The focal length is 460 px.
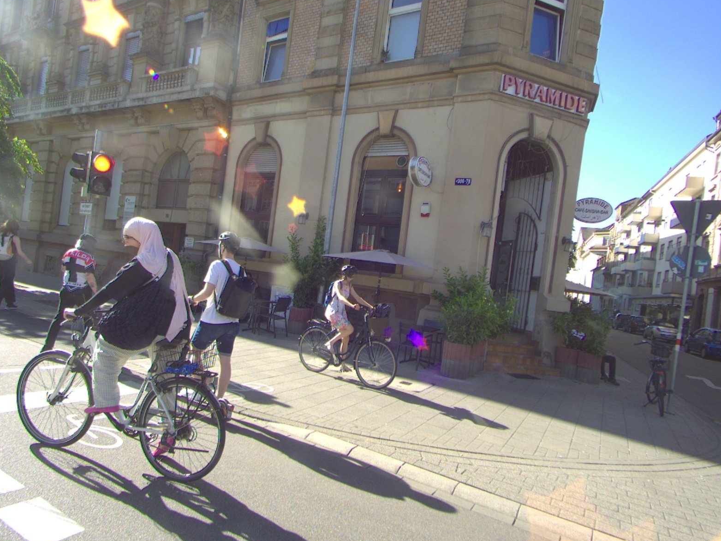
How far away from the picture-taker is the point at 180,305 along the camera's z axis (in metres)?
3.18

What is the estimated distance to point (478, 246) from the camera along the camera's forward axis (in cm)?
994

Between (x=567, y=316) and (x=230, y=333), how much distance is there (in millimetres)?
8237

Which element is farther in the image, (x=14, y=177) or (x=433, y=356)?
(x=14, y=177)

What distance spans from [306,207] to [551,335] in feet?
22.0

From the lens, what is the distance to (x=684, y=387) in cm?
1237

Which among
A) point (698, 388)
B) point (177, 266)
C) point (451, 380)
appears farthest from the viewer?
point (698, 388)

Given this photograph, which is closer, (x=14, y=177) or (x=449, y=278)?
(x=449, y=278)

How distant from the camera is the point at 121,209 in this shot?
1631cm

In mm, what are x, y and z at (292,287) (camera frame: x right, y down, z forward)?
(-1667, 405, 11091)

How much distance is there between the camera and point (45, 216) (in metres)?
19.0

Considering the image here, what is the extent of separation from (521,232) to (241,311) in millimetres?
8781

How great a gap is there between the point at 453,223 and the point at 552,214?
2.42m

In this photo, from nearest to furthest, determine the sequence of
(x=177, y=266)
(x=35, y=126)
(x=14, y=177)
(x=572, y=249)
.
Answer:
(x=177, y=266)
(x=572, y=249)
(x=14, y=177)
(x=35, y=126)

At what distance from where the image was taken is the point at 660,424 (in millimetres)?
7321

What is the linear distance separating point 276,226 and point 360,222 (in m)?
2.61

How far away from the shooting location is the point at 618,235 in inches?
2926

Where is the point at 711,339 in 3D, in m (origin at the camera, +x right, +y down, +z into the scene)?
(16.51, 3.15, 22.27)

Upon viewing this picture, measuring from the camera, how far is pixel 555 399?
783 centimetres

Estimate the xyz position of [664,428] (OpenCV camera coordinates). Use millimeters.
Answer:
(4578, 2302, 7053)

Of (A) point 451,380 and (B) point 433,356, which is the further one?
(B) point 433,356

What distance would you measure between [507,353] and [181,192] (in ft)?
37.3

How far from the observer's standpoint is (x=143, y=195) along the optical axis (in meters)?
15.7
